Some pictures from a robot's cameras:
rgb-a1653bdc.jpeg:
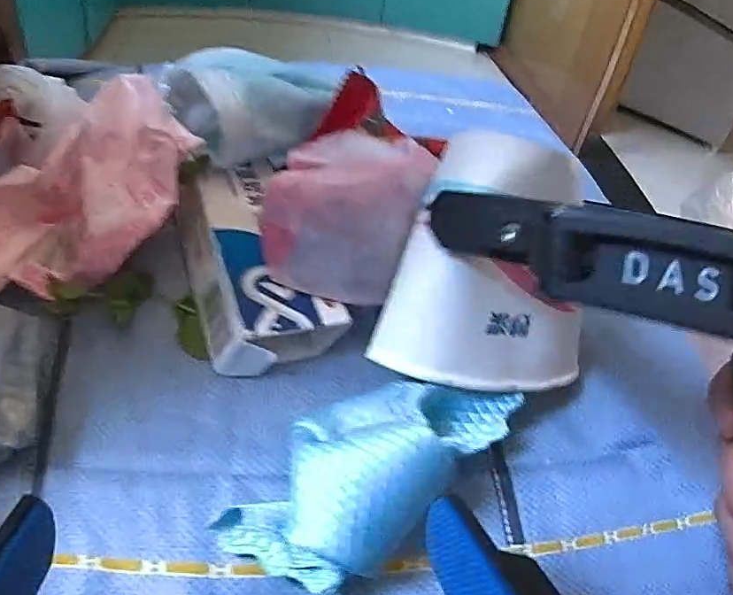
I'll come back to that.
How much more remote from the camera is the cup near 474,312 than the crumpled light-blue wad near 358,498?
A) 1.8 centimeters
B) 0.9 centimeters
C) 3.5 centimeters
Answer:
C)
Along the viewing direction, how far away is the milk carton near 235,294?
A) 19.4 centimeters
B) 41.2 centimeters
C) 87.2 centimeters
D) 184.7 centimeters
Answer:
A)
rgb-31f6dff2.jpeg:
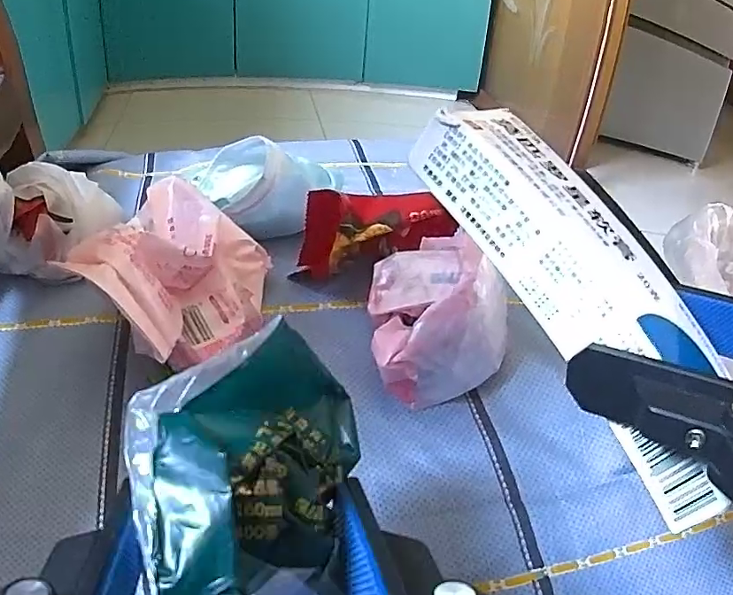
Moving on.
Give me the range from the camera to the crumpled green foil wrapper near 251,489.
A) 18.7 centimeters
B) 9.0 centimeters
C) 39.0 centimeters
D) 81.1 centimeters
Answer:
B)
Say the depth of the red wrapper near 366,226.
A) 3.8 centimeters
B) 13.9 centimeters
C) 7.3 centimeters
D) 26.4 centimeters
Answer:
D)
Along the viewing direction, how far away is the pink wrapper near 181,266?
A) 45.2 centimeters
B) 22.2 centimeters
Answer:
B)
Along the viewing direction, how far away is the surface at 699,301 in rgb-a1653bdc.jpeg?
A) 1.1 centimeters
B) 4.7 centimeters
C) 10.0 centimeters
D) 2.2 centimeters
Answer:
C)
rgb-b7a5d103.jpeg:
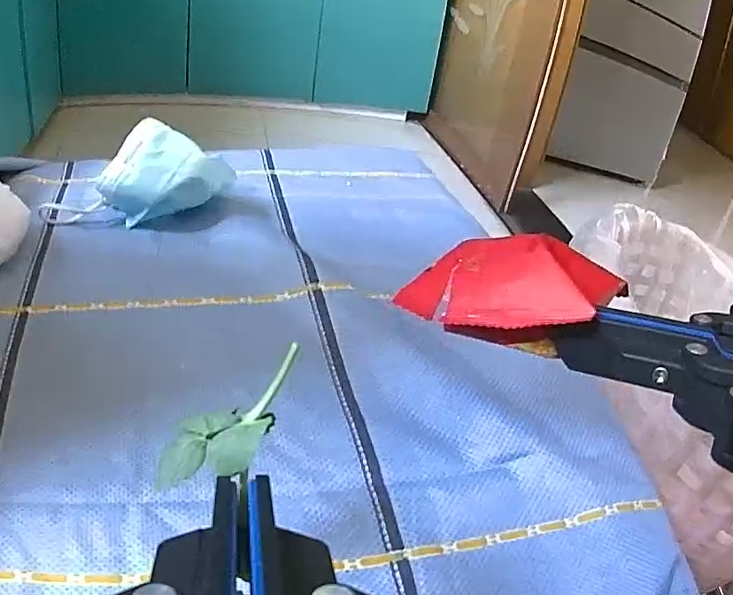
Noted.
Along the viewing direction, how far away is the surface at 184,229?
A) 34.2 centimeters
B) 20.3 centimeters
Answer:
A)
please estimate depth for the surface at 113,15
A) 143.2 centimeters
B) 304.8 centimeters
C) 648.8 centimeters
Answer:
A)
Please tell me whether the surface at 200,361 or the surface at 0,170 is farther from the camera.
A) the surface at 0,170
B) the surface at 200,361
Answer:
A)
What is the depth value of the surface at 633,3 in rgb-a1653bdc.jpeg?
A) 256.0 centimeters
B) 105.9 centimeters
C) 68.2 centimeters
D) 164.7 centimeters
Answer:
B)
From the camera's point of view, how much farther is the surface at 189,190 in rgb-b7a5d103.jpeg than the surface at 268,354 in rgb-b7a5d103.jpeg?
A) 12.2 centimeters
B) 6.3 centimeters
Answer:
B)
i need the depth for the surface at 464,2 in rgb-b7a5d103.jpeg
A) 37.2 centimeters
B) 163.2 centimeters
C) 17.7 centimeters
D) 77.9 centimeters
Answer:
B)
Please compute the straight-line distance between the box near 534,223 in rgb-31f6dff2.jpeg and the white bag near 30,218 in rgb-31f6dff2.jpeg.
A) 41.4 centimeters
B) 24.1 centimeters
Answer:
B)
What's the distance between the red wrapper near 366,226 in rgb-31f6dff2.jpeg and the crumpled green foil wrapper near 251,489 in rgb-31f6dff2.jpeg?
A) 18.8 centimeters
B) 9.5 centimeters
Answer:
A)
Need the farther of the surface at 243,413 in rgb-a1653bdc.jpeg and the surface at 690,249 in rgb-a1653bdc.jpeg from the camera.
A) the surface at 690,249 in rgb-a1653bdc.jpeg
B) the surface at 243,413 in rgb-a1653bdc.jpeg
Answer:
B)
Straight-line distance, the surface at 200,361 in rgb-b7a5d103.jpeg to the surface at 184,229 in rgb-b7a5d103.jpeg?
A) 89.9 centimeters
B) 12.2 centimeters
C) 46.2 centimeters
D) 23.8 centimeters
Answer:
B)
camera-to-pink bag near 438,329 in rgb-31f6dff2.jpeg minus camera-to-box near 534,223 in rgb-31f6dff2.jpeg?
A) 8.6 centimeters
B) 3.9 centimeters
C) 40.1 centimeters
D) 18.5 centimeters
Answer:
A)
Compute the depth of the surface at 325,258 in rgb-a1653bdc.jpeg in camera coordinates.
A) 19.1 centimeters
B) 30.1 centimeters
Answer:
A)
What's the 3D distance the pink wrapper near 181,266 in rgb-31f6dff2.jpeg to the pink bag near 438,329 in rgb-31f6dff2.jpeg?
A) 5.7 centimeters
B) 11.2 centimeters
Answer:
B)
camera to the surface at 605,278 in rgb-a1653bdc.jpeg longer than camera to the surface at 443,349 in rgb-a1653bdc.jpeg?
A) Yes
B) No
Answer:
B)
